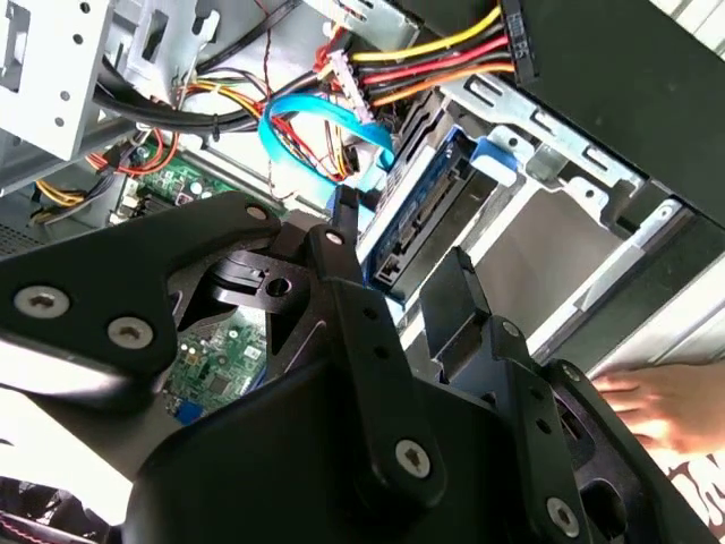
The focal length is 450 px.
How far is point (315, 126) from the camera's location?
0.971ft

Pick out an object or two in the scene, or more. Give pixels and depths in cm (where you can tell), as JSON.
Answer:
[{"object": "light blue data cable", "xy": [272, 137]}, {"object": "disk", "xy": [421, 215], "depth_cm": 17.8}]

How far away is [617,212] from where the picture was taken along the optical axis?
157 millimetres

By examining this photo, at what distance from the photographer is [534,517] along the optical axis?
0.216 ft

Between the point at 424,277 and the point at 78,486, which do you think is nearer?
the point at 78,486

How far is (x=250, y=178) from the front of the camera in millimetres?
323

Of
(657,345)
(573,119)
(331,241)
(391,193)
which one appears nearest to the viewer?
(331,241)

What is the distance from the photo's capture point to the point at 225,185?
31.9cm

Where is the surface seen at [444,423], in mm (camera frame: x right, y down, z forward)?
(15, 28, 83)

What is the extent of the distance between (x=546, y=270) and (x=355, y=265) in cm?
14.9

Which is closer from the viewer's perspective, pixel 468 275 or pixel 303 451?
pixel 303 451

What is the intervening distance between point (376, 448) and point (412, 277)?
0.430ft

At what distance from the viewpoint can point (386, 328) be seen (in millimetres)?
90

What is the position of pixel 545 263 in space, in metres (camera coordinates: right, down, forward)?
(0.096, -0.003, 0.233)

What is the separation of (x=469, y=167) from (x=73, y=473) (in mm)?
149

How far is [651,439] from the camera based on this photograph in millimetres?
362

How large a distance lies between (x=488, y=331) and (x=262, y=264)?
0.061 m

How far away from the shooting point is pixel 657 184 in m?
0.149
